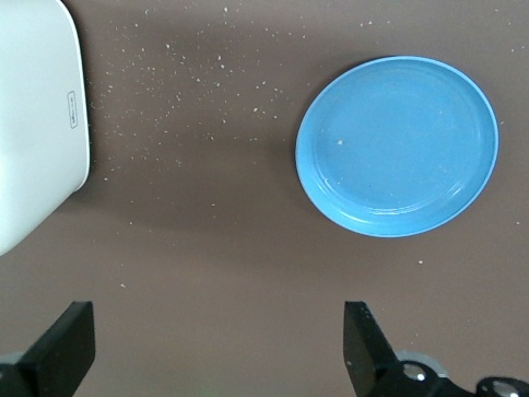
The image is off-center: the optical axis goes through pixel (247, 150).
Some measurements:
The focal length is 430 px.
> Give me the signed offset of the white toaster from the camera along each of the axes x right, y down, z forward, in millimeters.
(-184, -44, 316)
